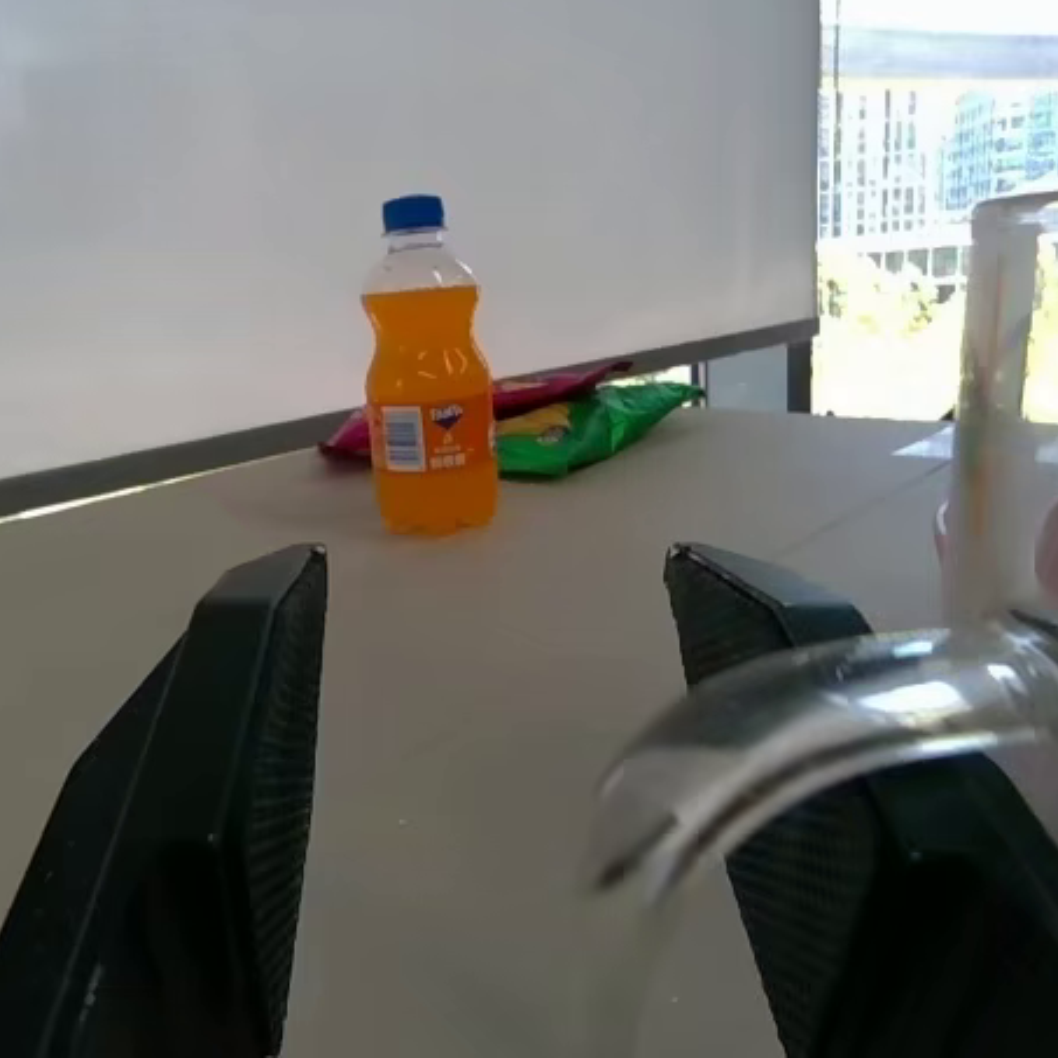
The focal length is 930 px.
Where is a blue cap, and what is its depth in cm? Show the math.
Pixel: (414, 213)
Edges: (383, 216), (441, 209)
Size in the image = √((441 - 383)² + (216 - 209)²) = 58 px
True size ≈ 2.7 cm
Distance from the camera = focal length · true size / size in the image = 930 · 2.7 / 58 = 43.3 cm
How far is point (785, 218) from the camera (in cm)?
122.0
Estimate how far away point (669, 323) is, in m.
1.110
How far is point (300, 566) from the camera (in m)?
0.087
